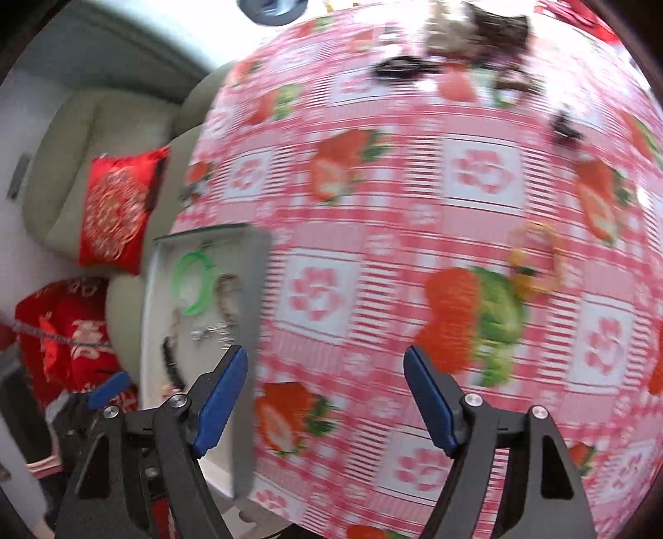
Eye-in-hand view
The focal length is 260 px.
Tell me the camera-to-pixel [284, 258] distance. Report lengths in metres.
Around 0.232 metres.

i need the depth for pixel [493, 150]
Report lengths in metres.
Around 0.157 metres.

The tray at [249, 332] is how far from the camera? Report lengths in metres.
Around 0.216 metres.

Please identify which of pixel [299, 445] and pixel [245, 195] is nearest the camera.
Pixel [299, 445].

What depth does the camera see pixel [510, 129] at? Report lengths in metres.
Around 0.150 metres.

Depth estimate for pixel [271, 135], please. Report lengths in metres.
Around 0.271 metres.

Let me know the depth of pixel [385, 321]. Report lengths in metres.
Around 0.183 metres.

